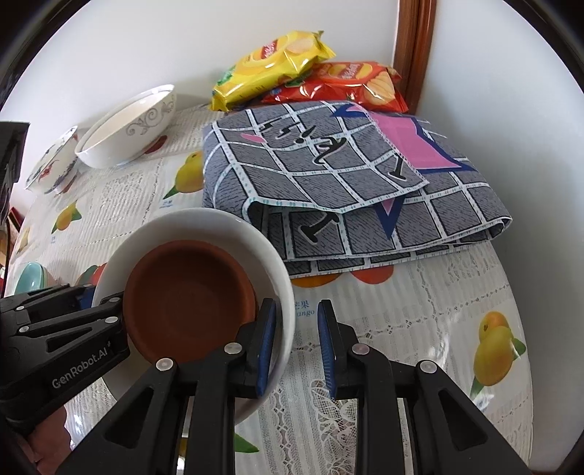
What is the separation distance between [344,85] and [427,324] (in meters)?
0.276

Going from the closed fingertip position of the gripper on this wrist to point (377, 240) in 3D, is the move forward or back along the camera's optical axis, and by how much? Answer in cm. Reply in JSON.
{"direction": "forward", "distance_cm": 2.5}

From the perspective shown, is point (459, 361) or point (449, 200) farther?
point (449, 200)

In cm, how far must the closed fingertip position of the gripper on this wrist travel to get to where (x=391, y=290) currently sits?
7.2

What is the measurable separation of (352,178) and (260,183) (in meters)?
0.082

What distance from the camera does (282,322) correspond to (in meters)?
0.101

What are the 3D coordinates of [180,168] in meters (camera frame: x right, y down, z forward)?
(-0.137, -0.095, 0.227)

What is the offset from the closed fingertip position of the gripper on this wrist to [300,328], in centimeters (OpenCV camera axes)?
(0.2, 1.5, 1.3)

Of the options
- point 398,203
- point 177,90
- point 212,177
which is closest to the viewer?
point 212,177

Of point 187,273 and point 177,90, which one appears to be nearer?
point 187,273

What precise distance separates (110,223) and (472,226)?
35.6cm

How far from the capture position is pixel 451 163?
16.9cm

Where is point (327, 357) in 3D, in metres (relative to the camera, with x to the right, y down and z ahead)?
(0.012, 0.041, 0.078)

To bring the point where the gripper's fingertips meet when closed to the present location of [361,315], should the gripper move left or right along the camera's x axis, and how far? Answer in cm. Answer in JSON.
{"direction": "right", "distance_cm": 4.3}

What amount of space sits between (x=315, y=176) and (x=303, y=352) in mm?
122

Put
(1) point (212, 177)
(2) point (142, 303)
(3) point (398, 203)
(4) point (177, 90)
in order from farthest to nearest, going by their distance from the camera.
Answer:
(4) point (177, 90), (3) point (398, 203), (1) point (212, 177), (2) point (142, 303)

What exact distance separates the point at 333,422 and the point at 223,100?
37.7 centimetres

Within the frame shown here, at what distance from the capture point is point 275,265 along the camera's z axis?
10.9 cm

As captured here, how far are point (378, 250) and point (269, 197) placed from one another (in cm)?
8.6

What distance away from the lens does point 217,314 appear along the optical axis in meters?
0.117

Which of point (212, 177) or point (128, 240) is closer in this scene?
point (128, 240)

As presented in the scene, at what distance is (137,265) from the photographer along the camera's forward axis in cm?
10.6

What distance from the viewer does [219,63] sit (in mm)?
291

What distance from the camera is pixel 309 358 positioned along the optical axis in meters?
0.132

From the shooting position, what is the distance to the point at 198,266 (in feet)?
0.387

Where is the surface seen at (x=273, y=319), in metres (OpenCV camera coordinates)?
(-0.010, 0.032, 0.098)

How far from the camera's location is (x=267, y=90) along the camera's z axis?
25.2 cm
